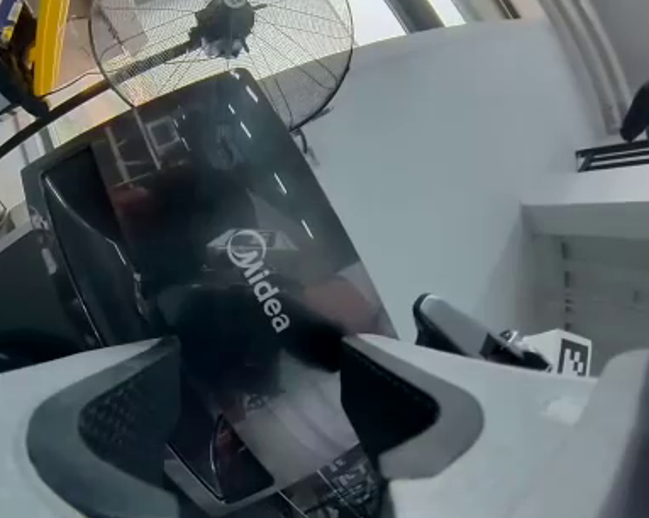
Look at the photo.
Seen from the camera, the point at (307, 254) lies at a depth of 0.104 m.
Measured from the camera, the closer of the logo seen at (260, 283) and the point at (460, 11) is the logo seen at (260, 283).
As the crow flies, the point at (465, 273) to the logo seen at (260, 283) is 1.489 m.
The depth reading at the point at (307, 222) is 0.104 m.
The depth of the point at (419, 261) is 1.227 m.
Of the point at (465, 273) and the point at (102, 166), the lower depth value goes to the point at (102, 166).
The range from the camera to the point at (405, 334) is 1.267 m.
